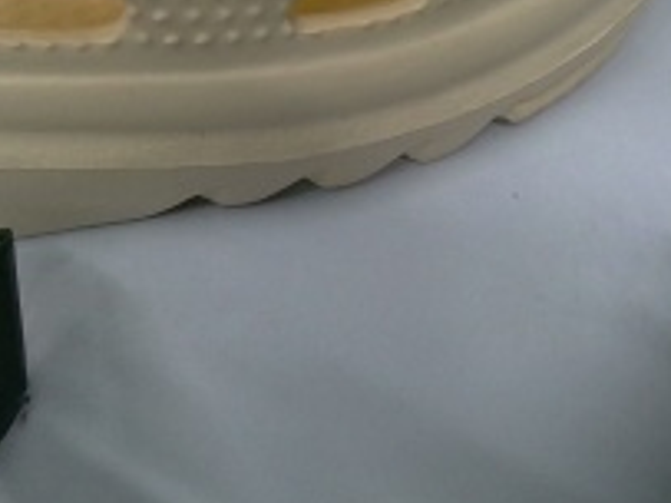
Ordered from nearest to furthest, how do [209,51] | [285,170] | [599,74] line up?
1. [209,51]
2. [285,170]
3. [599,74]

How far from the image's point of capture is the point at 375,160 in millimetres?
108

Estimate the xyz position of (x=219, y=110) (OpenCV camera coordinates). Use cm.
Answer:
(-1.4, -1.7, 8.7)

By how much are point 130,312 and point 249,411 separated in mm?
24

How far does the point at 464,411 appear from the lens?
4.15 inches

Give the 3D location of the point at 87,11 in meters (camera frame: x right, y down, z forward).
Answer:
(-0.027, -0.026, 0.074)

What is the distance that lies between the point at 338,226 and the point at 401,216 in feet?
0.034

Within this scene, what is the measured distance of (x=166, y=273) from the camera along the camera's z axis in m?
0.111

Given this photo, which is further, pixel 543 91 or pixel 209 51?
pixel 543 91

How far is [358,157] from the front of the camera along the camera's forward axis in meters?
0.106

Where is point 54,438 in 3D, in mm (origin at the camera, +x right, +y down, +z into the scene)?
(-37, 24, 94)

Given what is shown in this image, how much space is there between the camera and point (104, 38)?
0.250 feet

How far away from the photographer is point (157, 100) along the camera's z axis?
0.273 feet

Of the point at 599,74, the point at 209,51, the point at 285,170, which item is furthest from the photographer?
the point at 599,74

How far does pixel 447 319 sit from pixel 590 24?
0.048m

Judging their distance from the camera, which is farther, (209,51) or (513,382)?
(513,382)

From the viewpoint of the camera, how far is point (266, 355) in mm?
107

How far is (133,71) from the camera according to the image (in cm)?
8.0

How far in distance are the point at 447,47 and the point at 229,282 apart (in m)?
0.048

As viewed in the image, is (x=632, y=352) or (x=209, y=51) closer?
(x=209, y=51)

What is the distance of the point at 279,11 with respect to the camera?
79mm

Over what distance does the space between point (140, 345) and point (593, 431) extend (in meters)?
0.066
